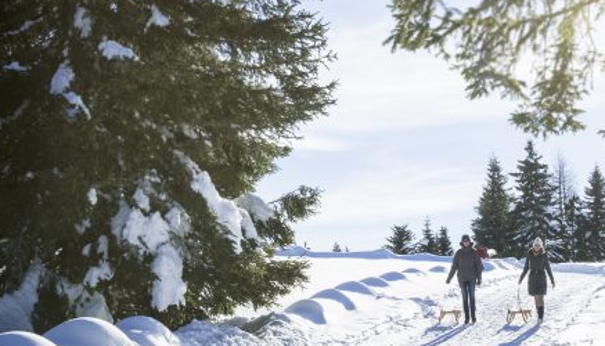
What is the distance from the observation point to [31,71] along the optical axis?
1151 cm

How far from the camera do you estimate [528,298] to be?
18.8m

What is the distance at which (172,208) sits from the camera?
37.5ft

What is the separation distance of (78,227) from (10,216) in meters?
1.32

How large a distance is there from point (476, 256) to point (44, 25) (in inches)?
445

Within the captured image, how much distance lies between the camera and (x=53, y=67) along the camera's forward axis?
11606 millimetres

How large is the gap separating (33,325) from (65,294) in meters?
0.73

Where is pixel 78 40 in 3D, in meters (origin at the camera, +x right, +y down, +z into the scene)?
(-4.26, -2.58, 11.64)

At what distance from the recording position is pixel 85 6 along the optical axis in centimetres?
1164

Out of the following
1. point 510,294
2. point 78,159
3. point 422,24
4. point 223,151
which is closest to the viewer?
point 422,24

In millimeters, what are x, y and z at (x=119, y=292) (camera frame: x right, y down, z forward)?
(-3553, 2362, 12125)

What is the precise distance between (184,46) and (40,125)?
3.11m

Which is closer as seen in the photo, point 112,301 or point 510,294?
point 112,301

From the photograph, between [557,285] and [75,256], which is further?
[557,285]

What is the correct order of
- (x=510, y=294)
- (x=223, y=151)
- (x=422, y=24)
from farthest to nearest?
(x=510, y=294) > (x=223, y=151) > (x=422, y=24)

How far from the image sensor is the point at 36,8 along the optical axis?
41.3ft

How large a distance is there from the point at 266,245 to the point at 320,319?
2.33 meters

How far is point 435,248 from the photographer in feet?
214

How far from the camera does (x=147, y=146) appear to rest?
11.5m

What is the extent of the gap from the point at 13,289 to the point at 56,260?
0.84m

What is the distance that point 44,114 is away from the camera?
11245 mm

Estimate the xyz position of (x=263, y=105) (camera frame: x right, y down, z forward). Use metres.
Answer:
(-0.77, -1.45, 12.40)
